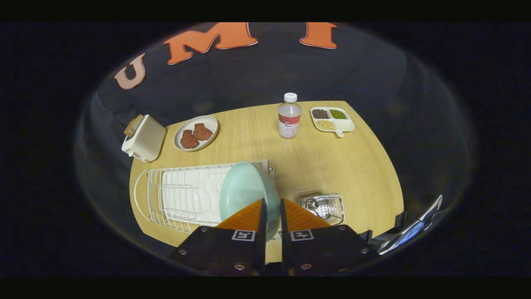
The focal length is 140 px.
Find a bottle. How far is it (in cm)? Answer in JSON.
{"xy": [290, 110], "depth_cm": 31.0}
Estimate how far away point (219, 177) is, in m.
0.37
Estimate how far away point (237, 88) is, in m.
0.44
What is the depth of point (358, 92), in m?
0.46
